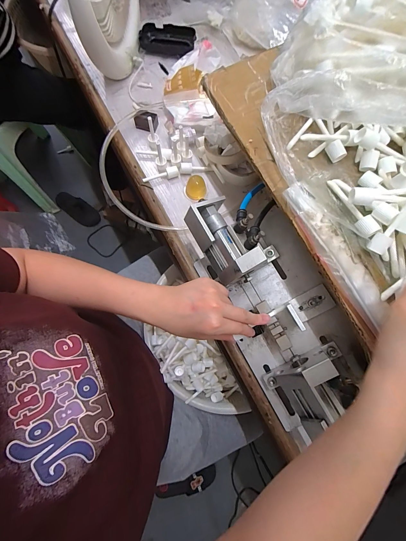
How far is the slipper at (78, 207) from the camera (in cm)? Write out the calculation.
Edge pixels: (58, 193), (97, 224)
Actual size across the line of sight ≈ 22.8 cm
Size in pixels = √((97 - 58)² + (224 - 193)²) = 50 px
Focal length ≈ 260 px
Depth = focal length × actual size / size in pixels = 260 × 22.8 / 50 = 118.6 cm
